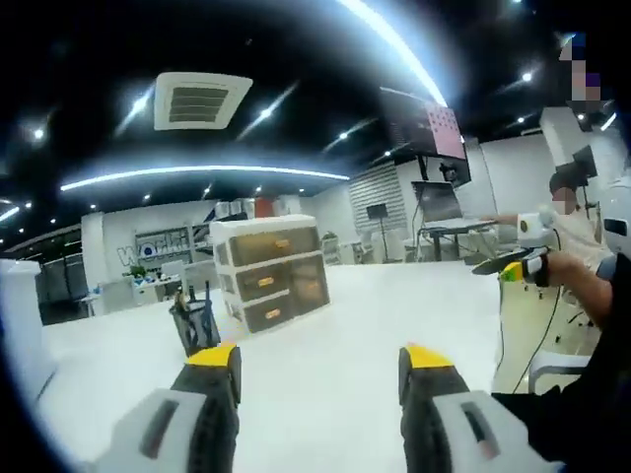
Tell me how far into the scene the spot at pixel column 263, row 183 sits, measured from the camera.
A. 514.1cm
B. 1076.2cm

A.

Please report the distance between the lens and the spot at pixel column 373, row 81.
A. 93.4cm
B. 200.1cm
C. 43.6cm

B.

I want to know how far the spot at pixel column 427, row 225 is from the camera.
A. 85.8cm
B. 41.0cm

A.

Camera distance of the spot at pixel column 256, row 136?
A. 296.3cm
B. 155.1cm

A.

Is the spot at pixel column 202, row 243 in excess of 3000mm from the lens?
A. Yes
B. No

A.

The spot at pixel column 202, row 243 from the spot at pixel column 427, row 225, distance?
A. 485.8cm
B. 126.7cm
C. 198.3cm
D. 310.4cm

A.

